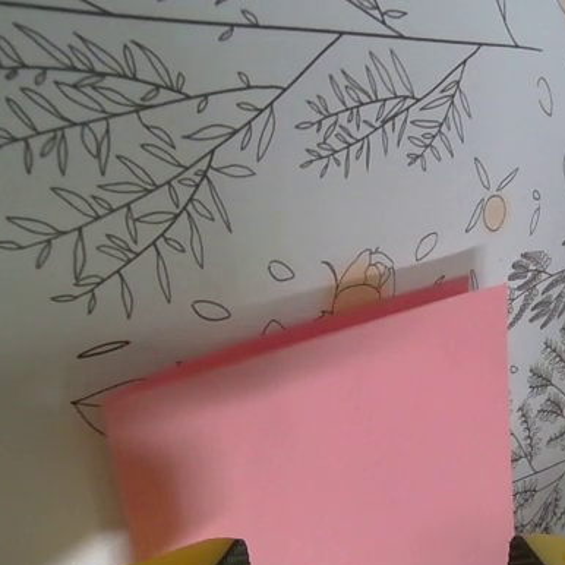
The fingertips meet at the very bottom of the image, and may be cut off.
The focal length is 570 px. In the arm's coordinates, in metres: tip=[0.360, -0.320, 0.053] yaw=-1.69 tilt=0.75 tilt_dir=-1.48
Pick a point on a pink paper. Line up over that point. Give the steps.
Pink paper: pixel (334, 469)
Where the gripper would land: (318, 519)
Gap right in the image: about 0.005 m
Gap up in the image: about 0.008 m
Image right, in the arm's axes = (cos(yaw), sin(yaw)) = (cos(-1.69), sin(-1.69)) = (-0.119, -0.993)
Image up, in the arm's axes = (-sin(yaw), cos(yaw)) = (0.993, -0.119)
Move = gap right * image right + gap up * image up = 0.005 * (-0.119, -0.993) + 0.008 * (0.993, -0.119) = (0.007, -0.006) m
Goal = tip + move = (0.360, -0.320) + (0.007, -0.006) = (0.367, -0.326) m
Distance to move = sqrt(0.007^2 + (-0.006)^2) = 0.009 m
Lined up before moving (within 0.02 m)? 0.009 < 0.02, so yes
